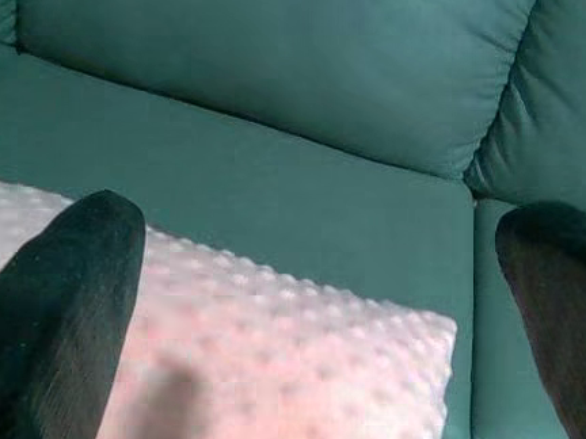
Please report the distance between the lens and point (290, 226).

47.3 cm

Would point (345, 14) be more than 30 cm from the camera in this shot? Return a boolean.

True

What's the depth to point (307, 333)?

28.3 cm

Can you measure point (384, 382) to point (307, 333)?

4.4 cm

